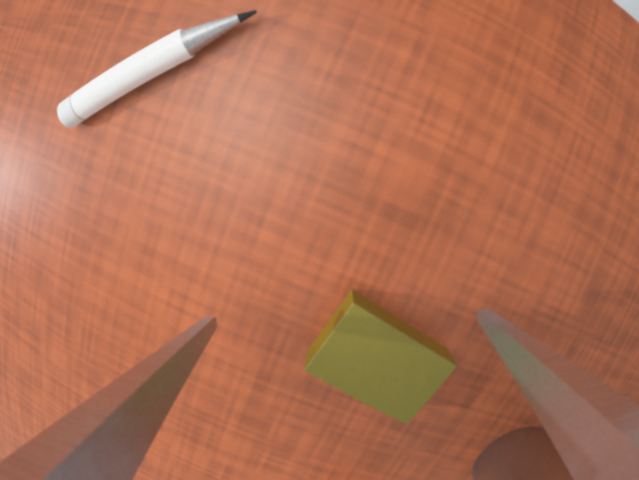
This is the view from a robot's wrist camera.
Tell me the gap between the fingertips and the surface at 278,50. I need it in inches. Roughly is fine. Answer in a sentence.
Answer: The fingertips are 5 in from the surface at 278,50.
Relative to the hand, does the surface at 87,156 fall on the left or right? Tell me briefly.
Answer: Left, as far as I can tell.
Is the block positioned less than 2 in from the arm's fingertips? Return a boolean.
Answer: true
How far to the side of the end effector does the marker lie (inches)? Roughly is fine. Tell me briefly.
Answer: For the marker: 4 in left.
